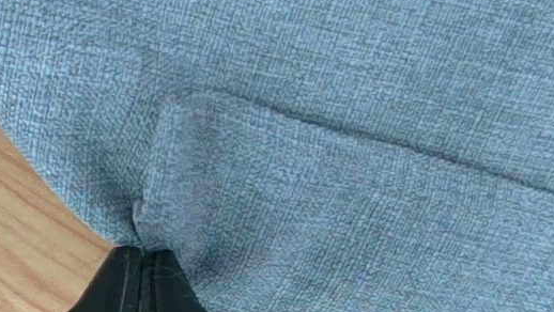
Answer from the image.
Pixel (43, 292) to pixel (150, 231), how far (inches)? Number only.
1.2
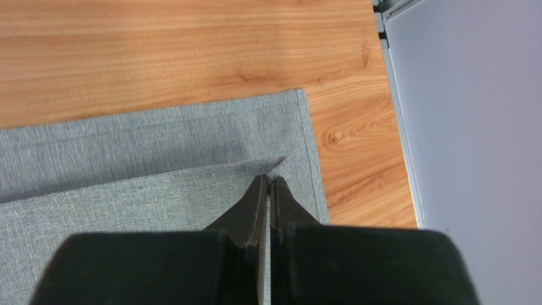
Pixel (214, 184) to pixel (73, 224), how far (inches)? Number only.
3.4
